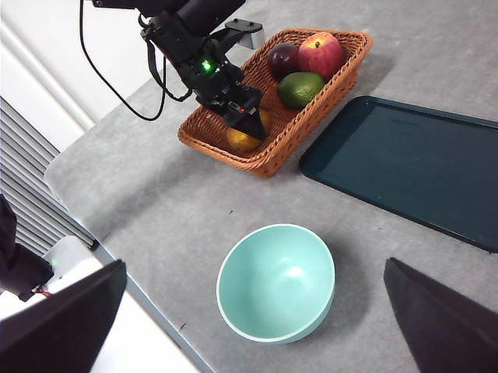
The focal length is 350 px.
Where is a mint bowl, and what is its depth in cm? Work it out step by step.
Pixel: (275, 284)
Edge pixels: (275, 224), (275, 343)
Apparent size = 343 − 224 = 119 px
True size ≈ 12.0 cm
Distance = focal length × true size / apparent size = 350 × 12.0 / 119 = 35.3 cm
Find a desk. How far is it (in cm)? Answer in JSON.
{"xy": [155, 194], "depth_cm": 56.8}
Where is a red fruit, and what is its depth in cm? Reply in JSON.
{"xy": [321, 54], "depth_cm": 51.7}
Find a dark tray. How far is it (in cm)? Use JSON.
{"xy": [412, 167], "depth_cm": 42.1}
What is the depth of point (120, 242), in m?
0.526
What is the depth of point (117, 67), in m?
1.424
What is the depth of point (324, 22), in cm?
71.8
